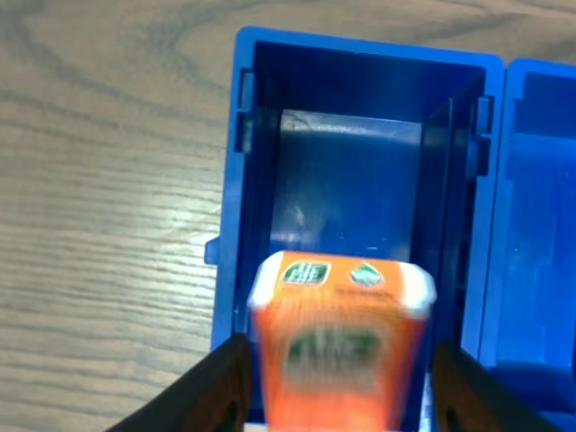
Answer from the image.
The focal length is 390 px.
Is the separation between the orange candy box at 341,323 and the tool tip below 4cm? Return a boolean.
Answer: True
